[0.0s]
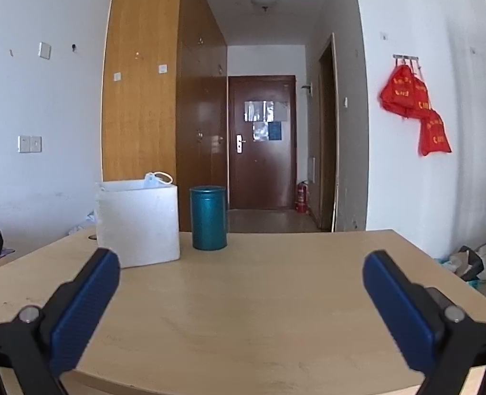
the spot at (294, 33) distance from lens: 355 cm
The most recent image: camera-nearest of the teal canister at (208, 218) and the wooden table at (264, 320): the wooden table
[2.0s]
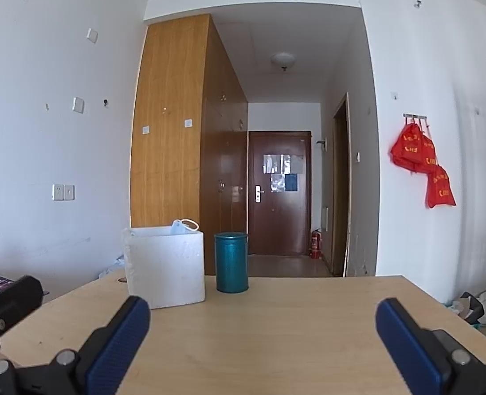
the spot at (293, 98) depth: 412 cm
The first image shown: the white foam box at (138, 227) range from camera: 55 cm
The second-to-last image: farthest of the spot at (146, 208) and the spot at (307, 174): the spot at (307, 174)
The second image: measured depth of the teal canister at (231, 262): 66 cm
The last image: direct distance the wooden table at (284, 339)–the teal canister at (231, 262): 28 cm
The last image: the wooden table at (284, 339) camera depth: 41 cm
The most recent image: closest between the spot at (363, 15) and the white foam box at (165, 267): the white foam box at (165, 267)
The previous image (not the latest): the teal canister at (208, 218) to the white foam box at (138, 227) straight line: 18 cm
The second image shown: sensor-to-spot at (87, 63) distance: 138 cm
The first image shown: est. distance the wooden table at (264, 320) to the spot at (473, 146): 213 cm
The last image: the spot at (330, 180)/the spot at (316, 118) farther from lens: the spot at (316, 118)
